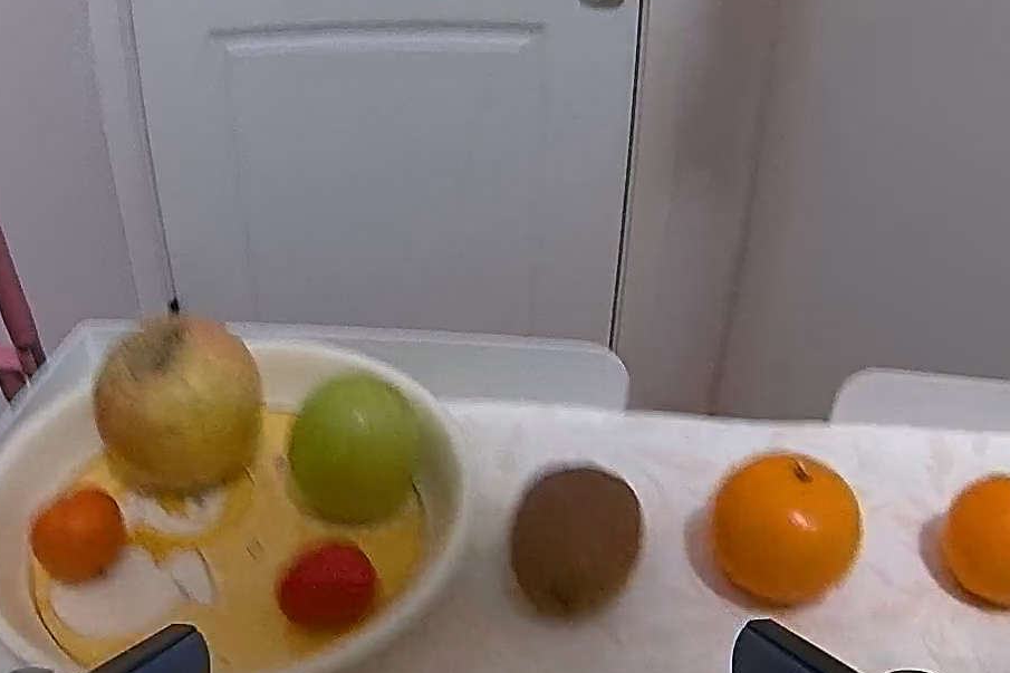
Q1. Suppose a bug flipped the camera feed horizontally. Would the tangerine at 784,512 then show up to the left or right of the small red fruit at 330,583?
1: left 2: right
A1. 1

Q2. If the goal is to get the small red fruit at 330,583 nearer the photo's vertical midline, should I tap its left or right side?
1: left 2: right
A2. 1

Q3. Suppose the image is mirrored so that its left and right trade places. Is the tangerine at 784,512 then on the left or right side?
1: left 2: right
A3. 1

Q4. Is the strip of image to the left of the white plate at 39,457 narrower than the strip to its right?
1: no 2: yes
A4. 2

